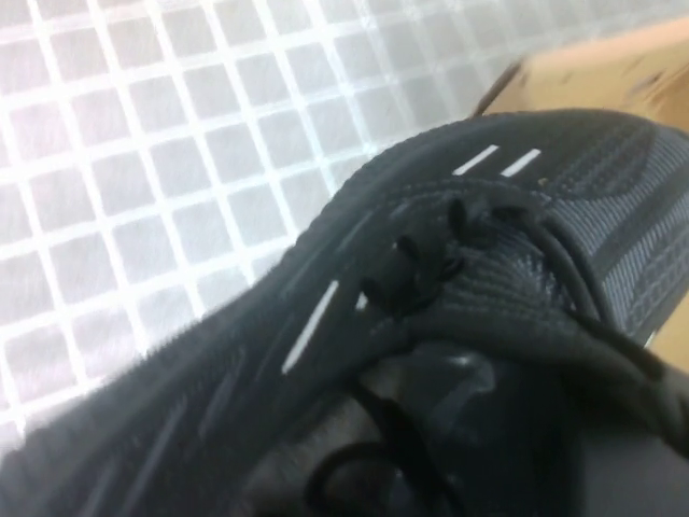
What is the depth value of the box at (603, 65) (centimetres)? approximately 41.3 centimeters
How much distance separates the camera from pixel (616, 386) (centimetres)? approximately 9.9 centimeters
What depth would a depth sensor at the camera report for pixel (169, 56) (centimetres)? approximately 47.4 centimeters
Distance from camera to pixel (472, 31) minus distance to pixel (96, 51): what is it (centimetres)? approximately 7.8 centimeters
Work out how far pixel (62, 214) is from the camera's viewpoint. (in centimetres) approximately 42.6 centimeters
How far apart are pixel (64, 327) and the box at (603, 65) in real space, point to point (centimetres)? approximately 37.7 centimeters
